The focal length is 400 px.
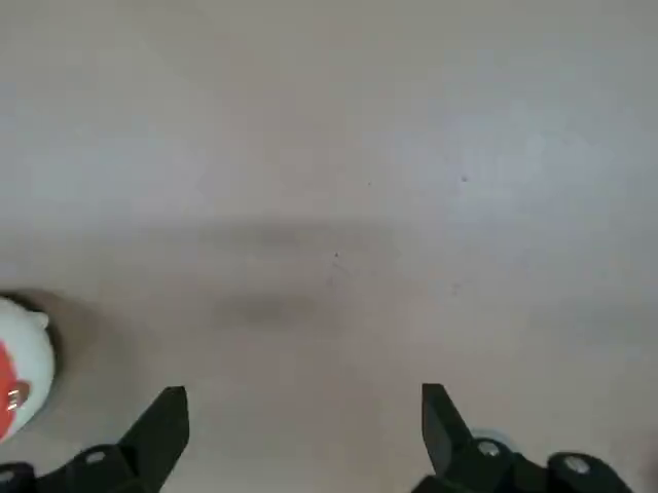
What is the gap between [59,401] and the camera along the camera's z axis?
51.1cm

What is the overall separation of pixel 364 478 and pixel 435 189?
34.0 centimetres

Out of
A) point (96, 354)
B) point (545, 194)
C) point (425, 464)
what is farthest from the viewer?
point (96, 354)

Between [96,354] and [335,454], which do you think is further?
[96,354]

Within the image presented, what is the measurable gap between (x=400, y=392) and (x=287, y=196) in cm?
25.1

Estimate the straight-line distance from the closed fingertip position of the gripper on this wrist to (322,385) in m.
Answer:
0.32

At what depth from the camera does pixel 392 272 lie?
427mm

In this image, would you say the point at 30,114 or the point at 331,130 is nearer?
the point at 331,130

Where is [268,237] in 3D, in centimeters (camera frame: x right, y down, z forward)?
(-6.8, -1.2, 44.3)

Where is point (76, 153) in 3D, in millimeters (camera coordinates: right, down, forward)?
(-297, -111, 462)

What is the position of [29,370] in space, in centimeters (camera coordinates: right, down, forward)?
(-33.0, 13.4, 43.3)

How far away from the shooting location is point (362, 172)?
41.8 cm

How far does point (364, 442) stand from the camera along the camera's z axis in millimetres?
456

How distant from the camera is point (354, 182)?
421 mm

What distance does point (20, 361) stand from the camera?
1.389 ft

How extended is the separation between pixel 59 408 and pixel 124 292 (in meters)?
0.19

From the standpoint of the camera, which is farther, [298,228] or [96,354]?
[96,354]

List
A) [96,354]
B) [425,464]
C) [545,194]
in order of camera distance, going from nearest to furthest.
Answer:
[545,194], [425,464], [96,354]

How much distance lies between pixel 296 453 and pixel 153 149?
0.39 meters

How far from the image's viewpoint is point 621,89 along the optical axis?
1.234 ft

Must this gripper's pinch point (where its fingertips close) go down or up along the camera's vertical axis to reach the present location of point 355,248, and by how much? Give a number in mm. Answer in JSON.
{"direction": "up", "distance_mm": 55}

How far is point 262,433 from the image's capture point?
0.47 metres

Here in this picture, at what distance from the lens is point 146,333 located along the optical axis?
18.90 inches

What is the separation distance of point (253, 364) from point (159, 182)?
0.773ft

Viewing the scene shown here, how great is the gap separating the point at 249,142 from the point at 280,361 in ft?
0.82

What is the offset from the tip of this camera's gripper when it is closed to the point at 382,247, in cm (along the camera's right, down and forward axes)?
(6.5, -5.6, 26.9)

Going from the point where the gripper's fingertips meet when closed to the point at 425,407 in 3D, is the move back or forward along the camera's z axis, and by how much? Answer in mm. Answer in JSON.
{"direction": "back", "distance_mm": 22}
